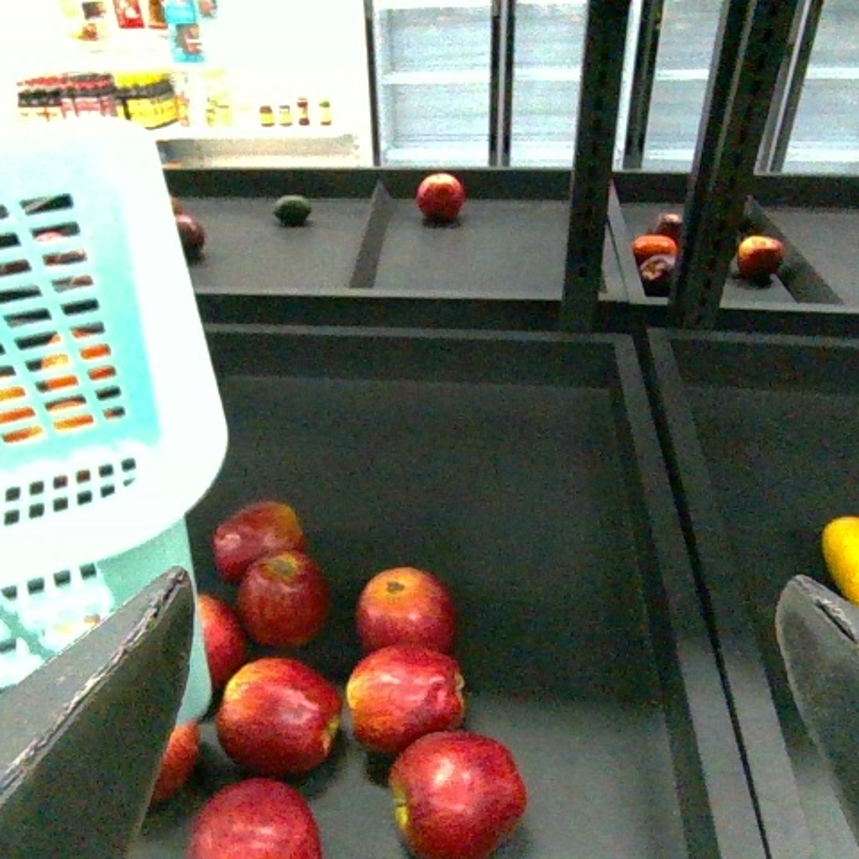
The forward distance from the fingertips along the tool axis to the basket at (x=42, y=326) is 31 cm.
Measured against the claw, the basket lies left.
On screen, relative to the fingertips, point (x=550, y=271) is higher.
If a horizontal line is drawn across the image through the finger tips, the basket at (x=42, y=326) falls above it.
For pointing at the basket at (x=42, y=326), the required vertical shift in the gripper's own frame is down.
